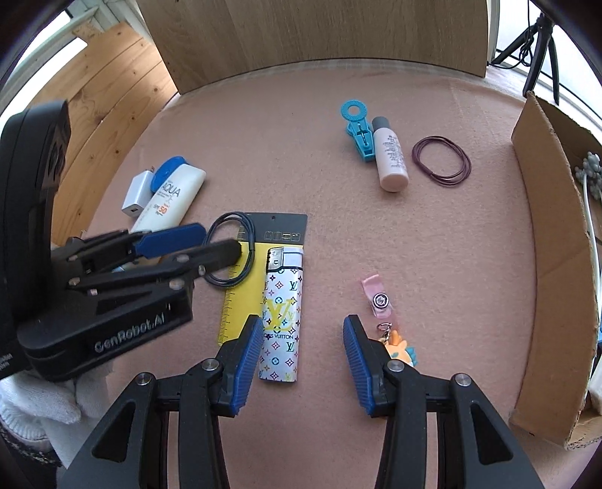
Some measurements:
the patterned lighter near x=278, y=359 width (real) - 2.3 cm
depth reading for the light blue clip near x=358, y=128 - 15.3 cm
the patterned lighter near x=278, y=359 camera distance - 12.4 cm
